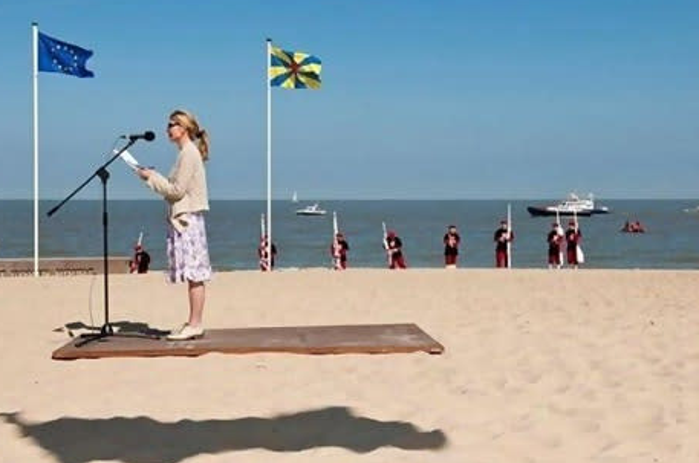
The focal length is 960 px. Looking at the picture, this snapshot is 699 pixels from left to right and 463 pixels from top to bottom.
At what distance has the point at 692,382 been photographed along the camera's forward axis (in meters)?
6.41

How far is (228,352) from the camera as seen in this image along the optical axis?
25.6 ft

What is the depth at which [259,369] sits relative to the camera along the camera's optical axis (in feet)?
23.6

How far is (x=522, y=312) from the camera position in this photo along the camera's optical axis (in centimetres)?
1115

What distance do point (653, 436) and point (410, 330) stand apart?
3829 mm

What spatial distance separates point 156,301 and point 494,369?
24.1 feet

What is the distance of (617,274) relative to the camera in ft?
64.7

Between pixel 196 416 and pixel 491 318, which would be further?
pixel 491 318

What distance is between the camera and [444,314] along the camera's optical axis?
37.4ft

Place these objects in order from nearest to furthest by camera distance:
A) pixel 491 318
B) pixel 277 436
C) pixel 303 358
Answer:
pixel 277 436 → pixel 303 358 → pixel 491 318

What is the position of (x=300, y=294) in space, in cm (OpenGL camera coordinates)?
(-73, -94, -1446)

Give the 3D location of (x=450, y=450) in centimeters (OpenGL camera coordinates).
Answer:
(51, -110, -481)

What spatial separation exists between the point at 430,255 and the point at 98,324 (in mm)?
45887

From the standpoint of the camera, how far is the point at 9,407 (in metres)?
6.04

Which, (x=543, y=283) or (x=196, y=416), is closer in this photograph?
(x=196, y=416)

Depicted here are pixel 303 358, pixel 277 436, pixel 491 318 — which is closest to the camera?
pixel 277 436

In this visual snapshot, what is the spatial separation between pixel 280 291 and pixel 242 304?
2.36 metres

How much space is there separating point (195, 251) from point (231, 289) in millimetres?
8042

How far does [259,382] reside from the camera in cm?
667

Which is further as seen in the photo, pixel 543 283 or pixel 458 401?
pixel 543 283

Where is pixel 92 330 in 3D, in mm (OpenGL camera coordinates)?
(-2651, -1027, -10005)

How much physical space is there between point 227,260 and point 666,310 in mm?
43821

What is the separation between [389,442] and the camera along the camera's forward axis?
4969 mm
